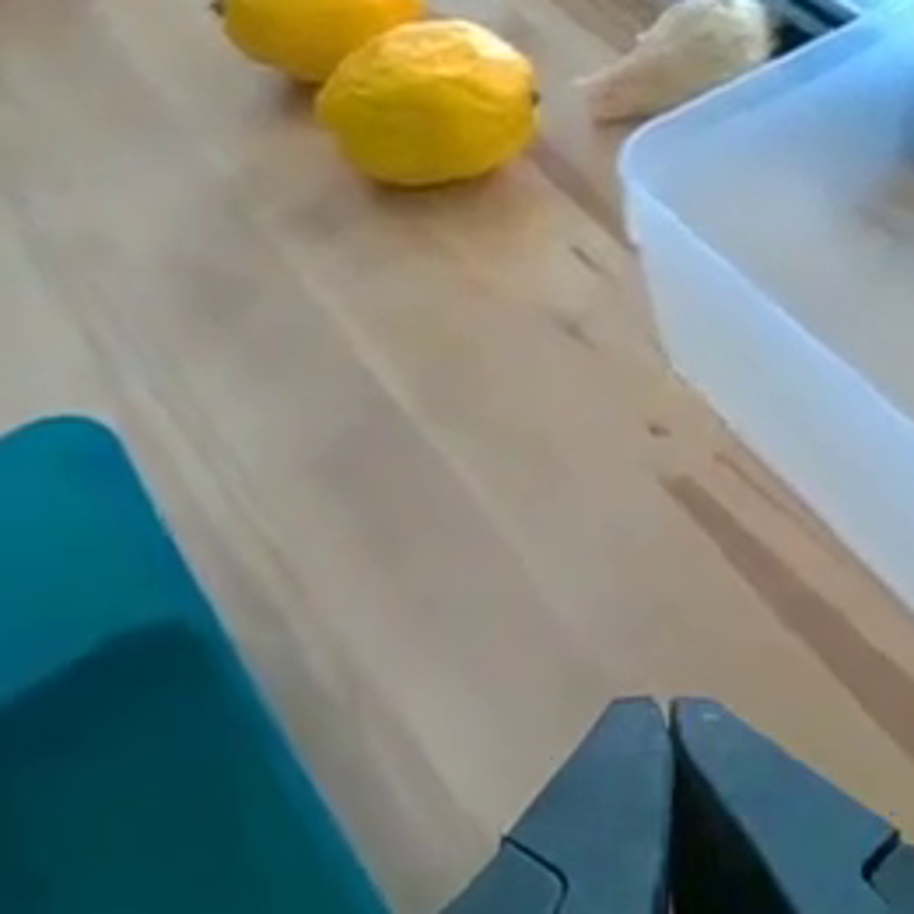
Query: Does a 2.6 centimeters opening suffice to grasp the yellow lemon-shaped toy fruit at pixel x=425, y=106 across its width? True or false?
Result: false
Query: If you measured straight from the garlic at pixel x=705, y=40 to the yellow lemon-shaped toy fruit at pixel x=425, y=106 with a ruler, what would you get, in cm?
Result: ~9.4 centimeters
Query: What is the length of the yellow lemon-shaped toy fruit at pixel x=425, y=106 at its widest or tallest, whichever is longer, in cm?
Result: ~6.9 centimeters
Query: From the camera, how far is the yellow lemon-shaped toy fruit at pixel x=425, y=106, in cm?
Result: ~35.2 centimeters
Query: Can you tell how far the garlic at pixel x=705, y=40 is from the camera, in cm?
Result: ~36.7 centimeters
